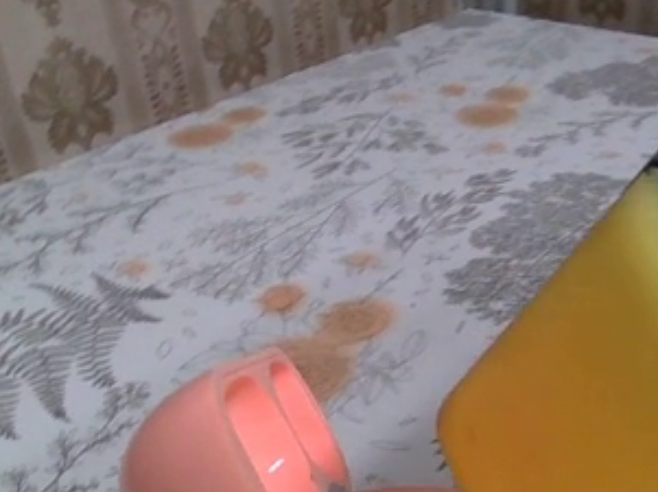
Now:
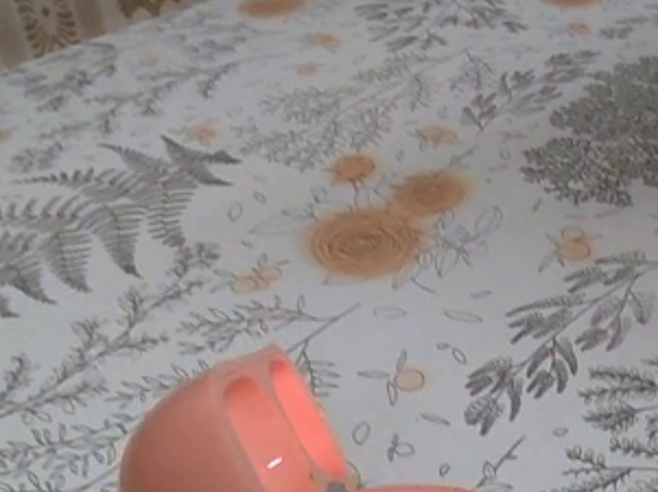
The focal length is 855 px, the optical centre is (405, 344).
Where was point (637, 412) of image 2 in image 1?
out of view
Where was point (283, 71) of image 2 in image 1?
[211, 201]
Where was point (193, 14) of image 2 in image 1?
[124, 147]
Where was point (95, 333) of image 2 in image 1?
[23, 483]
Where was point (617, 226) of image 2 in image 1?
hidden
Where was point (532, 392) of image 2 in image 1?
out of view
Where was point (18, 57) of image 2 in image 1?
out of view
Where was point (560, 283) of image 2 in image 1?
hidden
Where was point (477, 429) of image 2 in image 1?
out of view
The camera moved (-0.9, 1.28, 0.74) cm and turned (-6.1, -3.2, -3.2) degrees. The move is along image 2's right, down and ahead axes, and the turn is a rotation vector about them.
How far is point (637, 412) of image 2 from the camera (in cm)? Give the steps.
Same point in image 1: out of view, so can't triangulate
Depth by eye ≈ 24.8 cm
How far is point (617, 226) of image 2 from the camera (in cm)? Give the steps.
Same point in image 1: hidden, so can't triangulate
Depth by eye ≈ 32.2 cm
